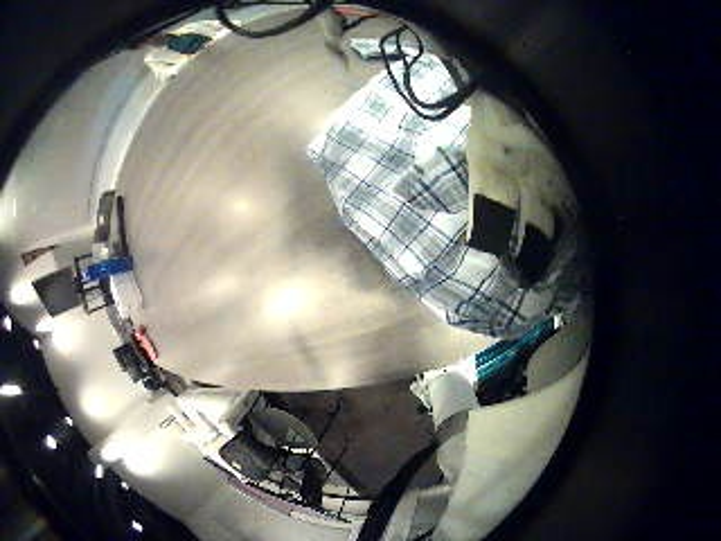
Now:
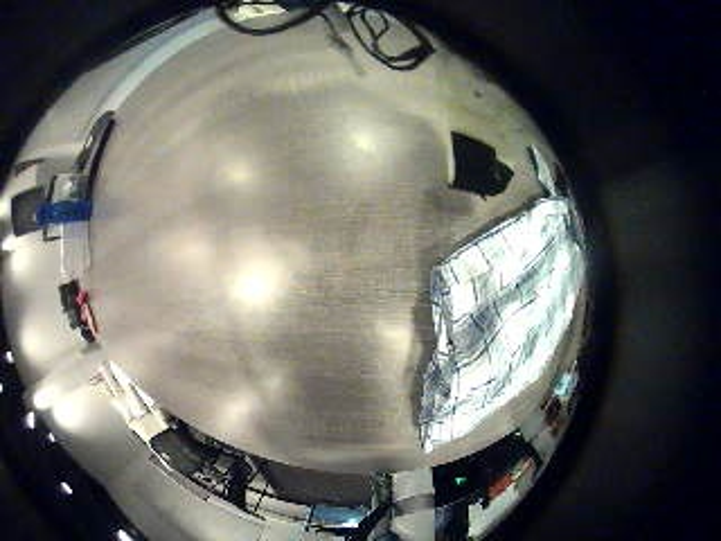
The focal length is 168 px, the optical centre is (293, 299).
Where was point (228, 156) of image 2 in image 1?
[204, 192]
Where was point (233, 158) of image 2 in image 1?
[206, 192]
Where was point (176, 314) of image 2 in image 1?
[205, 283]
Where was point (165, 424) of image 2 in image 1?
[233, 433]
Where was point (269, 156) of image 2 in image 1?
[219, 184]
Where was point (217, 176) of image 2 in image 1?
[203, 203]
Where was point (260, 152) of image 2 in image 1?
[215, 184]
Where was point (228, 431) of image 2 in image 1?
[256, 370]
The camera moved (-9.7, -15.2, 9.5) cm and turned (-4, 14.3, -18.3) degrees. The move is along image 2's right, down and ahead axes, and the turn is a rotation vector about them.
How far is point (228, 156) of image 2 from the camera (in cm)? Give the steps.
Same point in image 1: (204, 192)
Lens distortion: too large to triangulate
Depth ≈ 12.4 cm
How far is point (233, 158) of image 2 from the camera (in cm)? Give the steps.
Same point in image 1: (206, 192)
Lens distortion: too large to triangulate
Depth ≈ 12.4 cm
